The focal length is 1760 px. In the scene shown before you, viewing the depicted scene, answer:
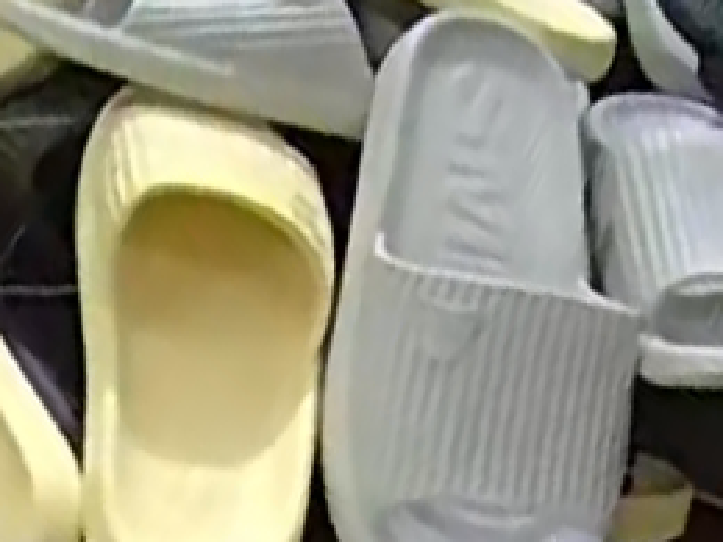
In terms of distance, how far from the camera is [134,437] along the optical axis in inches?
26.11

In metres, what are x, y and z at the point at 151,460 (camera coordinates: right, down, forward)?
(-0.078, 0.071, 0.660)

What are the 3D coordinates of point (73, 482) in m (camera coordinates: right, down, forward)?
(-0.106, 0.078, 0.653)

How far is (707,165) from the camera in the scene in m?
0.744

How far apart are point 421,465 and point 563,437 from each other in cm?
6.0

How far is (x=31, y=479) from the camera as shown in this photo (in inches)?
26.16

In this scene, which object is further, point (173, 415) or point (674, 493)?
point (674, 493)

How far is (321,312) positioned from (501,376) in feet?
0.271

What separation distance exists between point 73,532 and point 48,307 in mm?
114

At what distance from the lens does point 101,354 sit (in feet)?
2.212

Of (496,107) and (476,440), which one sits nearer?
(476,440)

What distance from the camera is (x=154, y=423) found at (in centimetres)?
66.5

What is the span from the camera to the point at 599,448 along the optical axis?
68.8cm

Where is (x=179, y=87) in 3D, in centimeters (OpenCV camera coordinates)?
(-7.4, -7.5, 72.7)

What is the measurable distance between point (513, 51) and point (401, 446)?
0.631ft

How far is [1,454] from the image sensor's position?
2.223 ft

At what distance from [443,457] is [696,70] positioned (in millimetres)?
299

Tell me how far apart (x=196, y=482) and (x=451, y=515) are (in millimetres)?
96

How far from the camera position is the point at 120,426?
662mm

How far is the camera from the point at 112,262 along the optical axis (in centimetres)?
66.9

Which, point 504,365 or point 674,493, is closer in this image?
point 504,365
